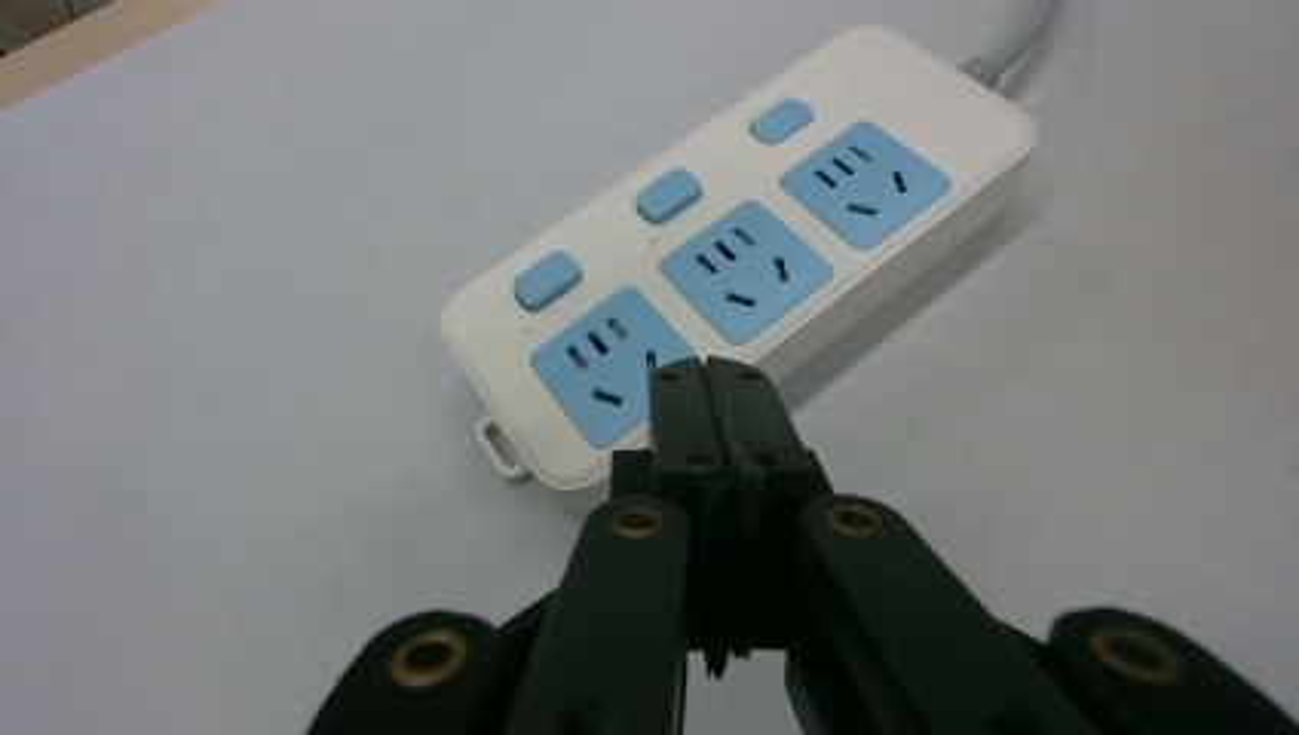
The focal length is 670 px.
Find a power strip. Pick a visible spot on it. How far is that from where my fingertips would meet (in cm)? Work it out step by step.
Where the fingertips would meet: pixel (706, 412), depth ≈ 11.4 cm
Power strip: pixel (764, 234), depth ≈ 17.9 cm
Forward = object depth − fingertip depth = 17.9 − 11.4 = 6.5 cm
Right of the fingertips ≈ 2.1 cm
Down from the fingertips ≈ -4.3 cm
Total distance = √(forward² + right² + down²) = √(6.5² + 2.1² + (-4.3)²) = 8.1 cm
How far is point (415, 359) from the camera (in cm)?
21.4
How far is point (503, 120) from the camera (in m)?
0.26
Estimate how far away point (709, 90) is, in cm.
24.8
